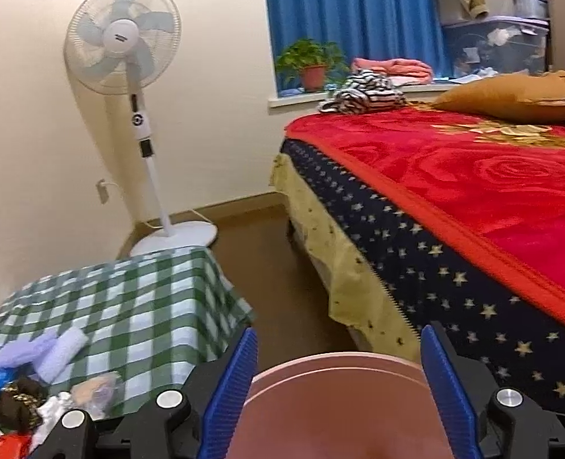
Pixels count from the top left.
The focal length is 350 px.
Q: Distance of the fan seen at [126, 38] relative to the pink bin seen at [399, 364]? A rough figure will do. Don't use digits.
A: one hundred twenty-four centimetres
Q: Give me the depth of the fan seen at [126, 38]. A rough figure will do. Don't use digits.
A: one hundred centimetres
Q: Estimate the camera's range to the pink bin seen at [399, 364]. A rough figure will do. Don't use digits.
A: thirty centimetres
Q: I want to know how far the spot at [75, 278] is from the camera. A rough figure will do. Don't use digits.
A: fifty-seven centimetres
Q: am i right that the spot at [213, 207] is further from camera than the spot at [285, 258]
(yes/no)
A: yes
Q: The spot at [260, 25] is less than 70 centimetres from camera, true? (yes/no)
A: no
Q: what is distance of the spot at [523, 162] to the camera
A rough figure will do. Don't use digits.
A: thirty-four centimetres
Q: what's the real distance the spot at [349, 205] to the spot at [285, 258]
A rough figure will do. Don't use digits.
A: eighty-two centimetres
